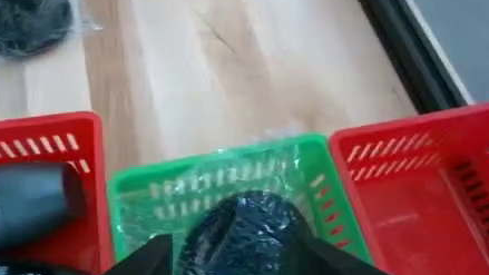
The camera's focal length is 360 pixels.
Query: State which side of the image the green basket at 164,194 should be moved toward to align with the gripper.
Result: Right
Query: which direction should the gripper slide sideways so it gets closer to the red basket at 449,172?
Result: Right
